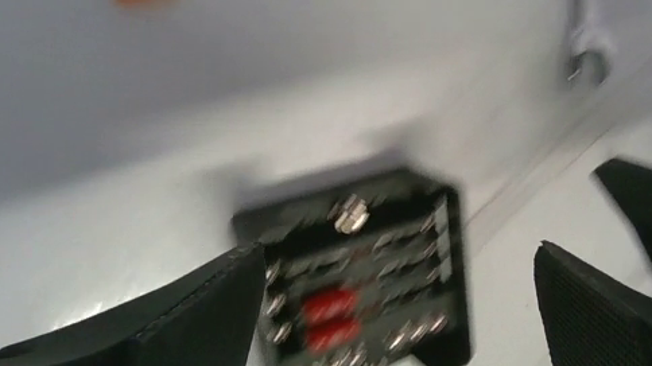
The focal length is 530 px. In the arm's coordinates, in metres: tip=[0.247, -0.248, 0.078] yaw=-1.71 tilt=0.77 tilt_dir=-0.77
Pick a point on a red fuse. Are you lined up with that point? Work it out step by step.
Red fuse: at (328, 337)
Spot straight below the gripper: (294, 189)
Error right in the picture: about -0.001 m
Error up in the picture: about -0.049 m
Picture right, in the arm's axes = (cos(yaw), sin(yaw)) = (cos(-1.71), sin(-1.71)) = (-0.139, -0.990)
Picture up, in the arm's axes = (-sin(yaw), cos(yaw)) = (0.990, -0.139)
Move = error right * picture right + error up * picture up = -0.001 * (-0.139, -0.990) + (-0.049) * (0.990, -0.139) = (-0.048, 0.008) m
New position = tip + move = (0.247, -0.248) + (-0.048, 0.008) = (0.199, -0.240) m
Distance to move = sqrt((-0.048)^2 + 0.008^2) = 0.049 m
Lined up (within 0.02 m)? 0.049 >= 0.02, so no
